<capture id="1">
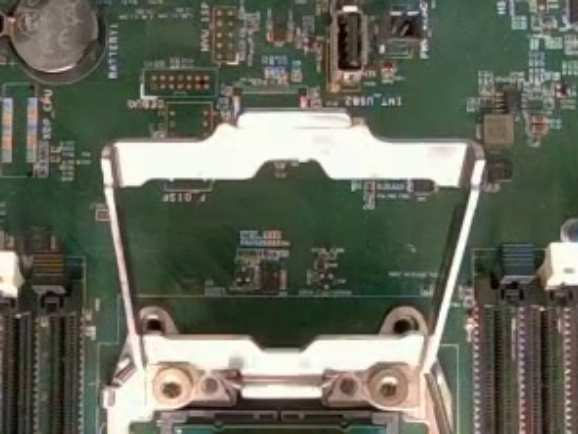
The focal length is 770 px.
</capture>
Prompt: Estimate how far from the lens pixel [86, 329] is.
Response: 6.7 in.

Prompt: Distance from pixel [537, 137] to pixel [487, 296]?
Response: 1.5 in.

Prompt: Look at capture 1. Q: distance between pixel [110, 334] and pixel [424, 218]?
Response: 3.0 in.

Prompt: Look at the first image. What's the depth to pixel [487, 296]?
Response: 6.8 in.

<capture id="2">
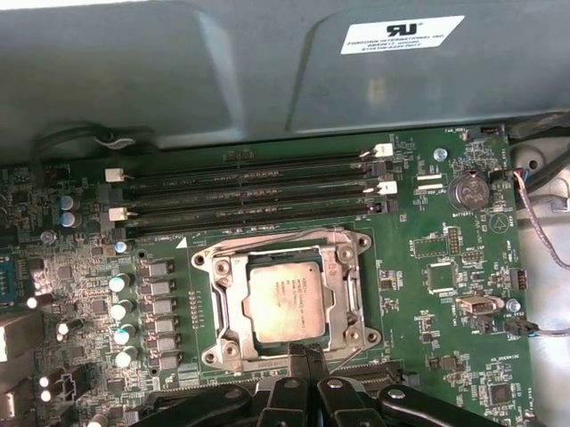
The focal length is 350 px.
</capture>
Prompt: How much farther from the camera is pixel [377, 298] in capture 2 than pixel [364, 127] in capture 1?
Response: 3.3 in.

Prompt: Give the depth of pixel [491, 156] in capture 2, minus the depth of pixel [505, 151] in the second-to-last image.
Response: 1.3 in.

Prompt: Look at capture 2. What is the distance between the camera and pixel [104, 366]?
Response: 7.7 in.

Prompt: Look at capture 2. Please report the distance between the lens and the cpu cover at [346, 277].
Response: 7.8 in.

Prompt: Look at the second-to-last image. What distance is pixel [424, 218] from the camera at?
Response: 6.9 in.

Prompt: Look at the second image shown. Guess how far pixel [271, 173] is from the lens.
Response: 7.8 in.

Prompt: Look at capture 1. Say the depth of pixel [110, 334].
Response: 6.7 in.

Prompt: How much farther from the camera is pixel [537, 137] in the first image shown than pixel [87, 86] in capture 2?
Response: 2.4 in.

